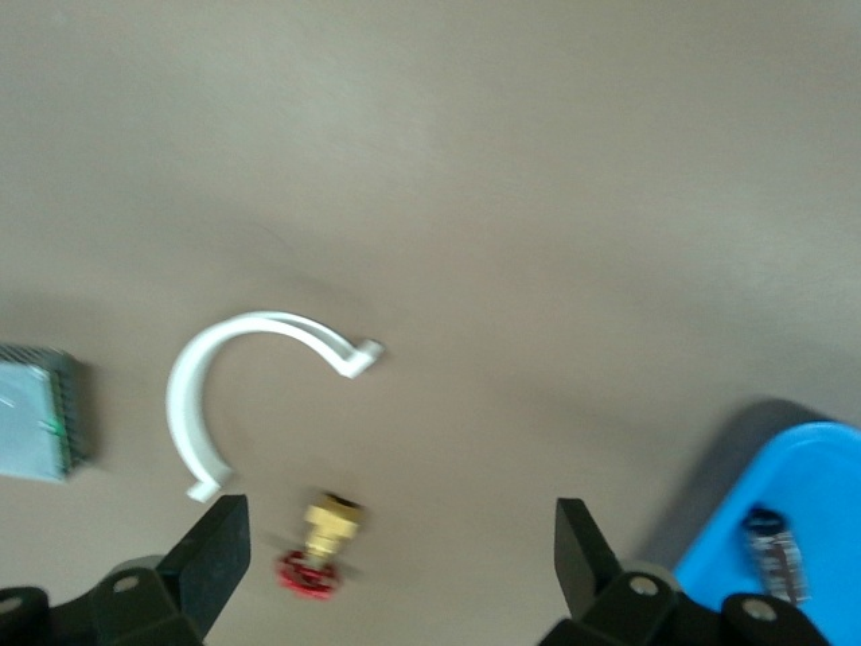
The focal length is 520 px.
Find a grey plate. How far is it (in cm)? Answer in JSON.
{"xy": [34, 417], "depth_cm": 39.9}
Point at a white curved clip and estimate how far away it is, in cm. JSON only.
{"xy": [186, 393], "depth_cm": 40.3}
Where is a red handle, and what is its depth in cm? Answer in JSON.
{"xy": [308, 576], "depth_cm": 41.4}
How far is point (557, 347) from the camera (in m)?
0.369
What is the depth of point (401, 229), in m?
0.363
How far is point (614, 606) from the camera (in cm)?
9.8
